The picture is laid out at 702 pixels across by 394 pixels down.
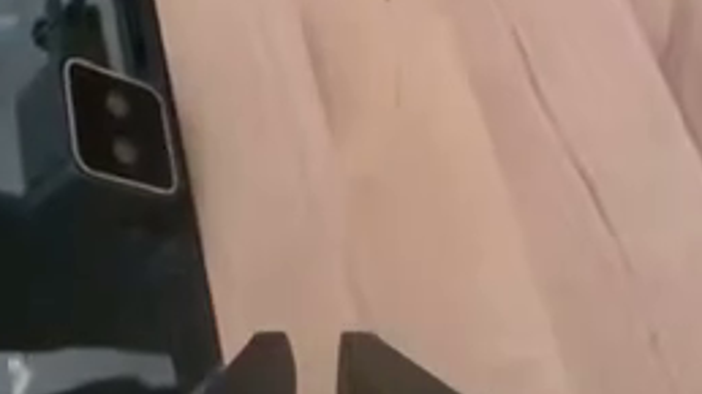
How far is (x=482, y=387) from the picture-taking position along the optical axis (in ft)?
0.767

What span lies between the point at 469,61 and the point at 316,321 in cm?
8.8

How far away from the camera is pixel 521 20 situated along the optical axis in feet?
0.825

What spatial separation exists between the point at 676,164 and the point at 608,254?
0.027 m

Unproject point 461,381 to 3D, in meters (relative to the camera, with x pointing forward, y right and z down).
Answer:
(0.237, 0.028, 0.049)

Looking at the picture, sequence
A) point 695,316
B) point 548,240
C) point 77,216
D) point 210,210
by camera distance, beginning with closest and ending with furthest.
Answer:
point 695,316 < point 548,240 < point 77,216 < point 210,210

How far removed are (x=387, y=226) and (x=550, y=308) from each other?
0.174 ft

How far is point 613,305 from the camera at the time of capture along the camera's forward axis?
0.222m

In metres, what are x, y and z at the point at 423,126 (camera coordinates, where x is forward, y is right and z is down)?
(0.260, 0.020, -0.020)

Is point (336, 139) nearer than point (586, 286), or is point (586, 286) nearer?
point (586, 286)

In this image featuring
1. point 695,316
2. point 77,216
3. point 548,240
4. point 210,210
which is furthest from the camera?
point 210,210

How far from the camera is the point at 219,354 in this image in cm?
27.9

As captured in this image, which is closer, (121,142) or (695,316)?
(695,316)

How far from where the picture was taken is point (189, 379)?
284mm

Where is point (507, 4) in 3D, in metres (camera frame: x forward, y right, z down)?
(0.255, 0.043, -0.054)

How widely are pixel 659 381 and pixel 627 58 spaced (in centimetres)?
8.1

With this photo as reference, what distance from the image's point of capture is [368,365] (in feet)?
0.328

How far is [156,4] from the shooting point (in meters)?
0.331

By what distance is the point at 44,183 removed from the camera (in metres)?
0.258

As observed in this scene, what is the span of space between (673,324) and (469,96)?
0.082 metres

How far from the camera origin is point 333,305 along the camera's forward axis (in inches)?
10.30

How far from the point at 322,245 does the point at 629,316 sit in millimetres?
91

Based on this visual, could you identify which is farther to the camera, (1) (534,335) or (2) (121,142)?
(2) (121,142)
